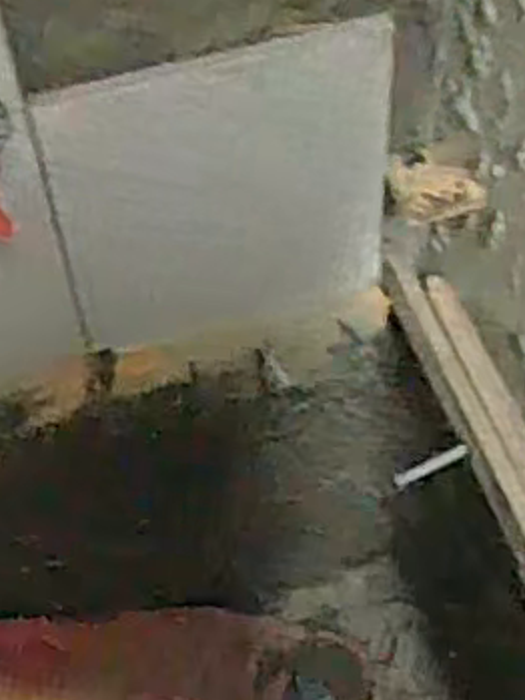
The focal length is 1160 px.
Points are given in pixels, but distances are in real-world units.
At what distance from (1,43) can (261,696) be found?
56.3cm

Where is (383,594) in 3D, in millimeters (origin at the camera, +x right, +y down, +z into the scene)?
(89, 181, 848)

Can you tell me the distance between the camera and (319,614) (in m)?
0.851

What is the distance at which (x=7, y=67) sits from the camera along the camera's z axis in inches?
16.98

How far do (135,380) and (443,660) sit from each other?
1.210 ft

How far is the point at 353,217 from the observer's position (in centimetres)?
55.0

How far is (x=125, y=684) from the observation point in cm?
84.0

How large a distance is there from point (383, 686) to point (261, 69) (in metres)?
0.513

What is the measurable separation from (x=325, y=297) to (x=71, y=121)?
0.183m

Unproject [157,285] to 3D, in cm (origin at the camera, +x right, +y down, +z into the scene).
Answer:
(-5.0, -3.0, 54.8)

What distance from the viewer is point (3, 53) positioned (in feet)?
1.402

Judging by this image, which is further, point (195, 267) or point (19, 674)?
point (19, 674)

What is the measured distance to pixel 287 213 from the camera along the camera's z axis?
0.536 m

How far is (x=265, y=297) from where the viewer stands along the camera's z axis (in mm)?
581

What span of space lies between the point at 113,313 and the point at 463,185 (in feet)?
0.564

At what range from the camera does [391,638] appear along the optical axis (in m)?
0.840

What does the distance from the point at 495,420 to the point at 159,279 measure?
17.0 centimetres

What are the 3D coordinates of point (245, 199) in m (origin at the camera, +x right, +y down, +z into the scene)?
(-0.008, -0.067, 0.521)

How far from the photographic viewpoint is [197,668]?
0.845 meters

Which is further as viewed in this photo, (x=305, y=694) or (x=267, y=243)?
(x=305, y=694)
